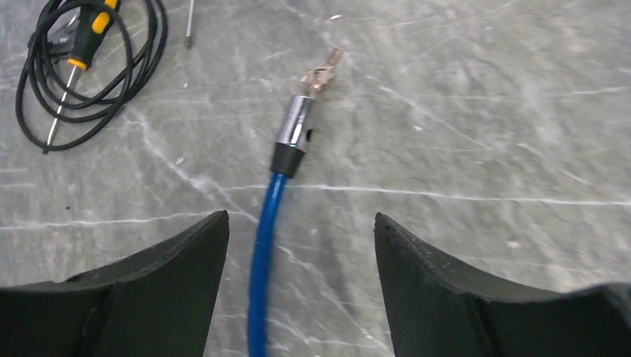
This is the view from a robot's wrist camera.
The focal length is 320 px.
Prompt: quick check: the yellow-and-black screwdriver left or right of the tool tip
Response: Left

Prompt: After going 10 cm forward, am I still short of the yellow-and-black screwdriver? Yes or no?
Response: Yes

